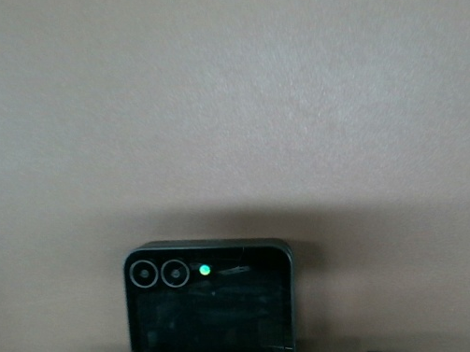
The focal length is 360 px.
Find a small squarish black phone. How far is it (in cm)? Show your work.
Position in the image: (211, 301)
Opposite edges: (130, 336), (295, 332)
Size in the image = √((295 - 130)² + (336 - 332)²) = 165 px
Actual size ≈ 6.6 cm
Depth = focal length · actual size / size in the image = 360 · 6.6 / 165 = 14.4 cm
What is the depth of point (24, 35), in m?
0.149
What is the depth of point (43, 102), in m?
0.153
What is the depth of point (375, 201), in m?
0.155
